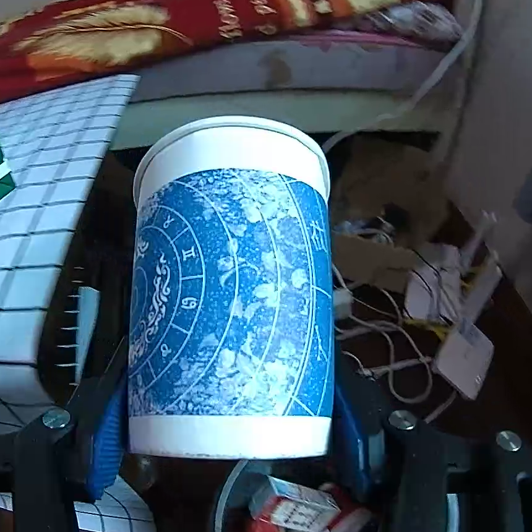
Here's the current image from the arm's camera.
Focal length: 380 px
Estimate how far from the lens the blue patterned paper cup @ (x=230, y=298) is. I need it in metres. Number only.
0.080
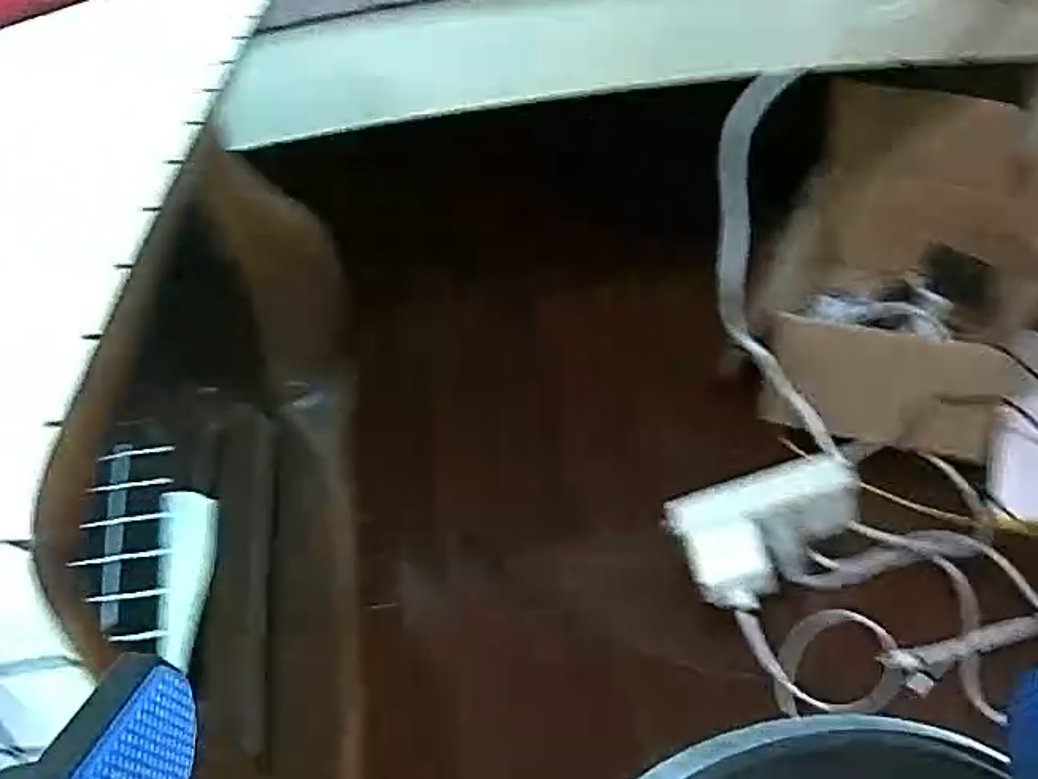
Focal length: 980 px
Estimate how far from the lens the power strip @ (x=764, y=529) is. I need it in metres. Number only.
0.694
